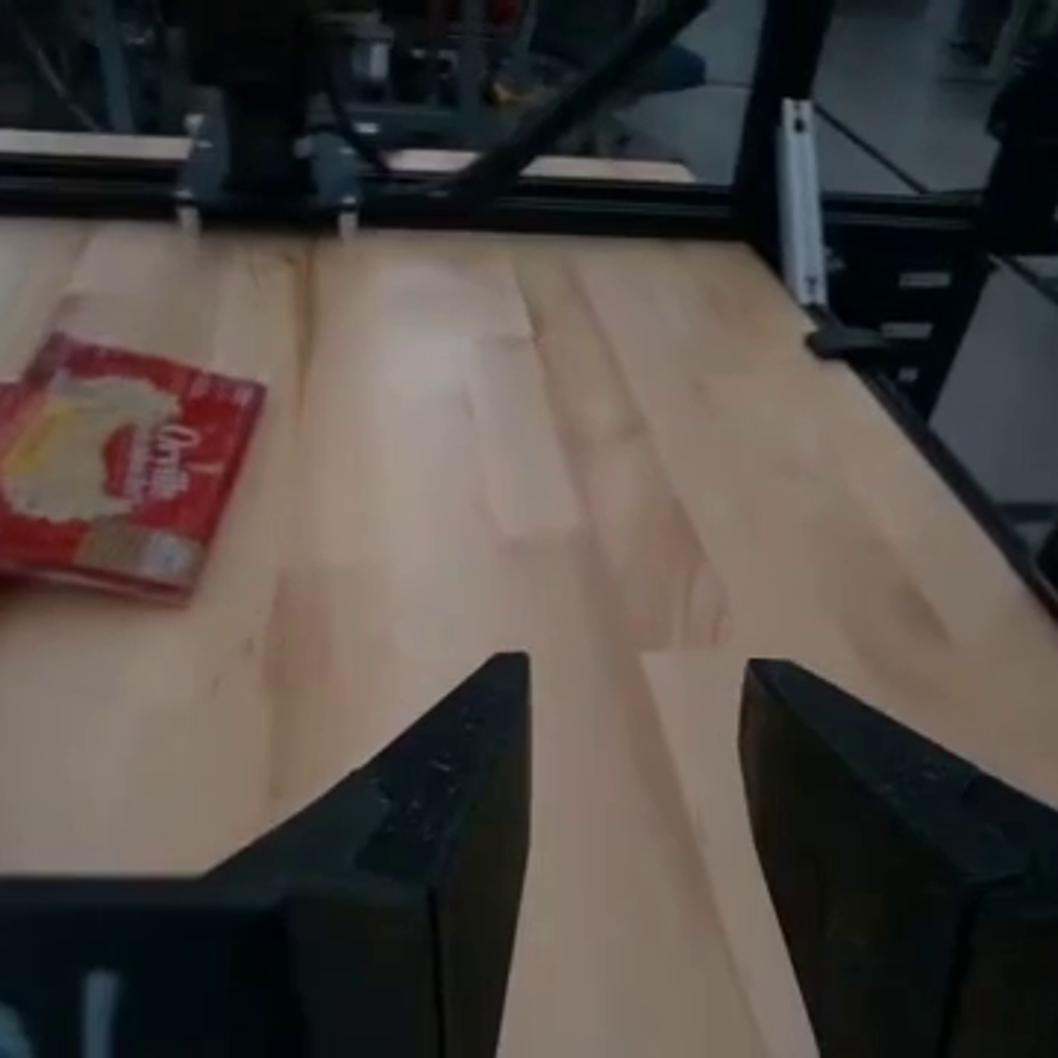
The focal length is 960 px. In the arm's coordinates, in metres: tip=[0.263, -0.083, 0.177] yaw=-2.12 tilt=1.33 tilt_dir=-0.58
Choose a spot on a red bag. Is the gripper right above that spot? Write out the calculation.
Red bag: pixel (89, 498)
Spot straight below the gripper: below the picture
Offset right in the picture: about -0.186 m
Offset up in the picture: about 0.248 m
Picture right, in the arm's axes = (cos(yaw), sin(yaw)) = (cos(-2.12), sin(-2.12)) = (-0.522, -0.853)
Picture up, in the arm's axes = (-sin(yaw), cos(yaw)) = (0.853, -0.522)
Move = offset right * picture right + offset up * picture up = -0.186 * (-0.522, -0.853) + 0.248 * (0.853, -0.522) = (0.309, 0.029) m
Goal = tip + move = (0.263, -0.083) + (0.309, 0.029) = (0.572, -0.054) m
Distance to move = sqrt(0.309^2 + 0.029^2) = 0.310 m
Lined up (within 0.02 m)? 0.310 >= 0.02, so no
